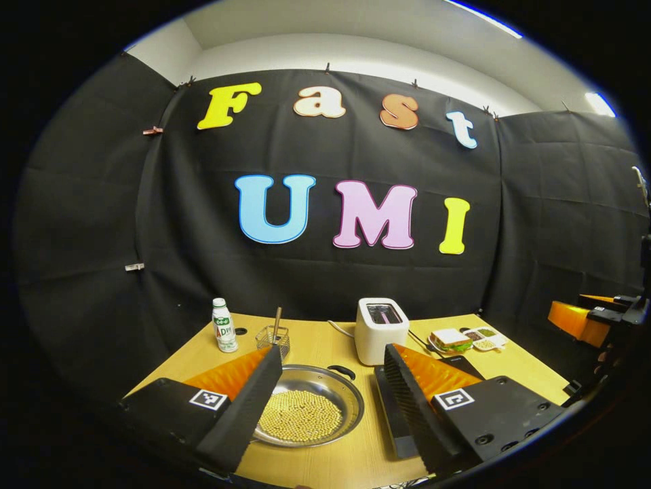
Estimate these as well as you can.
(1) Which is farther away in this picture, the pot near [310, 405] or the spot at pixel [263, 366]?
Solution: the pot near [310, 405]
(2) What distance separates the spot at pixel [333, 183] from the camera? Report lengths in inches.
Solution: 34.8 in
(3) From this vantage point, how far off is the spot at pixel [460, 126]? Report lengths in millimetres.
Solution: 873 mm
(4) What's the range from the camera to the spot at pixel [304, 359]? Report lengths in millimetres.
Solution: 579 mm
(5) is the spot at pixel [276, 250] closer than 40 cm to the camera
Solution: nope
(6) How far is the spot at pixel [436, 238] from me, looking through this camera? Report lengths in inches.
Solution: 36.4 in
